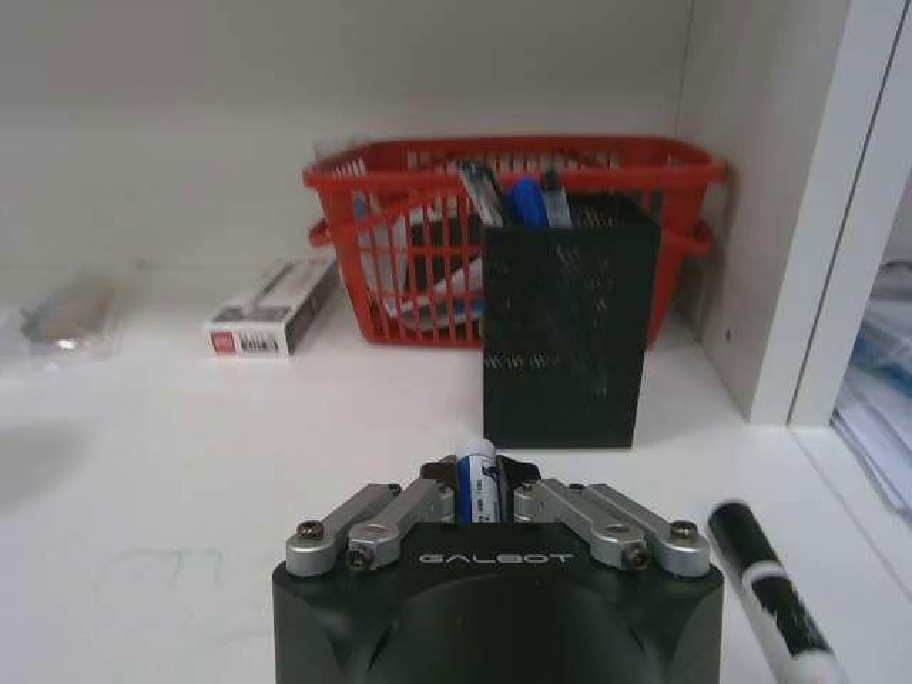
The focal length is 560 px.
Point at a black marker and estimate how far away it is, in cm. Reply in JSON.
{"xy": [770, 606], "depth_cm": 17.3}
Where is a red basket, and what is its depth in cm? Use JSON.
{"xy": [428, 235], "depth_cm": 32.1}
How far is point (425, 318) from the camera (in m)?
0.360
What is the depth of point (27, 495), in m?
0.253
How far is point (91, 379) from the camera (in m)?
0.350
